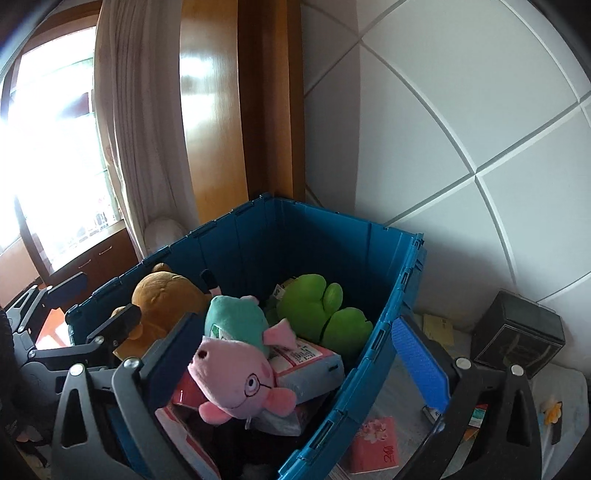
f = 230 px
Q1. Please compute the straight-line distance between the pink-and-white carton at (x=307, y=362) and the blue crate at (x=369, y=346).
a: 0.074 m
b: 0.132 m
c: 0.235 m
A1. a

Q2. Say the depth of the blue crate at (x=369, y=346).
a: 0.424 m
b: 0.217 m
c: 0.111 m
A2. b

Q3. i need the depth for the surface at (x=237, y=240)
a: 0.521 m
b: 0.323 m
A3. a

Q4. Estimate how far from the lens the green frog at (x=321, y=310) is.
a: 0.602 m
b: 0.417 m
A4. b

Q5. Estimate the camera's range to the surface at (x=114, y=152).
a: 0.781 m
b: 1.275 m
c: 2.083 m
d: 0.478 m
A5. a

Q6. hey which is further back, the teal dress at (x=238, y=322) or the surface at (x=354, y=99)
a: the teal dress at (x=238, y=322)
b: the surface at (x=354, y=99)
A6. b

